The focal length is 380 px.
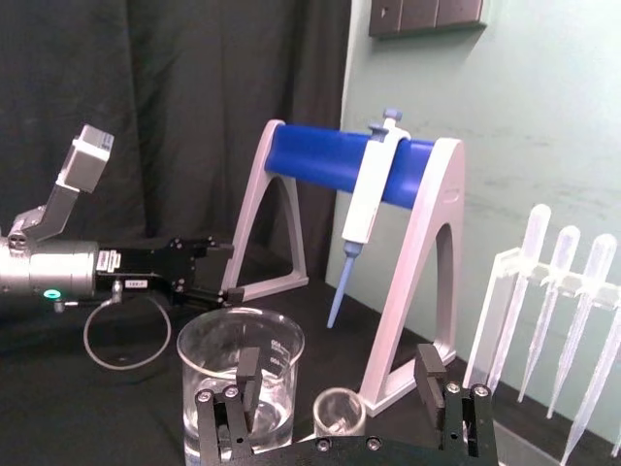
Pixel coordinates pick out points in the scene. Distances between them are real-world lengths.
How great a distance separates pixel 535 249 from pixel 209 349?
280 millimetres

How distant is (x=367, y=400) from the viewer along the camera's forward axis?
39.3 centimetres

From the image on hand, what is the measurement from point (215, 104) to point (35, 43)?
1.074 ft

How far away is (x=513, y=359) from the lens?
763 millimetres

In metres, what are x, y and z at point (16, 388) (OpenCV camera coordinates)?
(-0.293, 0.155, 0.379)

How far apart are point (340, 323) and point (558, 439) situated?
11.35 inches

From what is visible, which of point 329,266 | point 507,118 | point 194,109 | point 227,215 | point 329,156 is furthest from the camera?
point 329,266

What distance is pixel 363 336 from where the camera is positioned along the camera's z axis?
0.540 m

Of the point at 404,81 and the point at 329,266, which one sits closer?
the point at 404,81

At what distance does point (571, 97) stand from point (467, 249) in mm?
328

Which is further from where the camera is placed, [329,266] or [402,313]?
[329,266]

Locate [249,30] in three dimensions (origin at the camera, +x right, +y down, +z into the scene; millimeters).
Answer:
(-130, -441, 823)

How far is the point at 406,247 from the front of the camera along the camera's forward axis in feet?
1.213

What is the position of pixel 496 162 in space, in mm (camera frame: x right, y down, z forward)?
(356, -136, 724)

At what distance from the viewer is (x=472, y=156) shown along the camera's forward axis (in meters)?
0.760

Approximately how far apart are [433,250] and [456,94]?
0.334 metres

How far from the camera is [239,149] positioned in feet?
2.965

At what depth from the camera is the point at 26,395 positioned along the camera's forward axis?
0.371m

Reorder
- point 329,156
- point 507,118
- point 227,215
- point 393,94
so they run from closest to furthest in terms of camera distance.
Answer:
point 329,156, point 507,118, point 393,94, point 227,215

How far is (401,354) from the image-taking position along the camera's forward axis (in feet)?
1.653

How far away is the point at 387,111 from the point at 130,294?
327mm

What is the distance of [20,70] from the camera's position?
0.634m

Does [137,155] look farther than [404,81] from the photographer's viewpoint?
No
